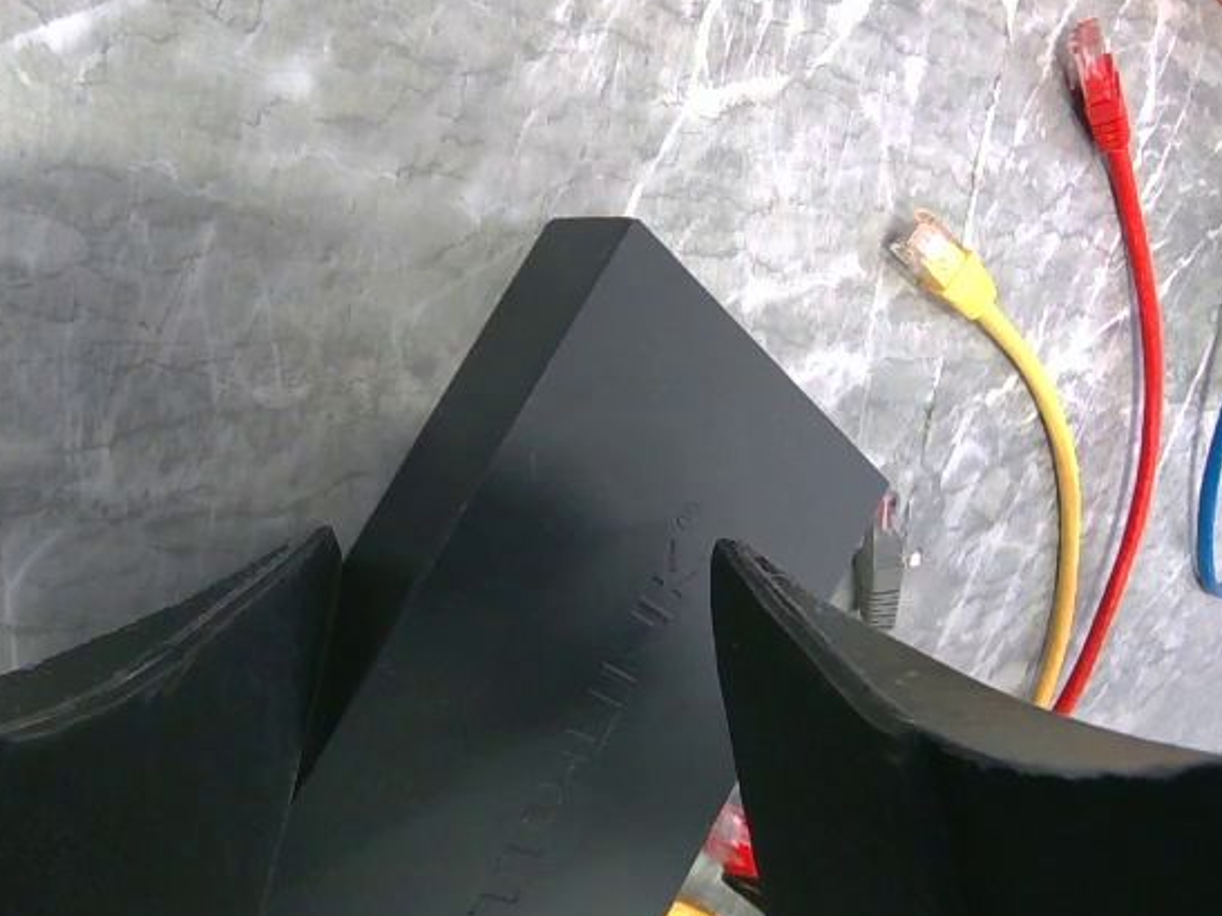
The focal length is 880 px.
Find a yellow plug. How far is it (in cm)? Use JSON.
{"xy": [950, 269], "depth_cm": 22.8}
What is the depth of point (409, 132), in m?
0.147
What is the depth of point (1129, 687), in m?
0.384
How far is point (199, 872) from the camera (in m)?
0.098
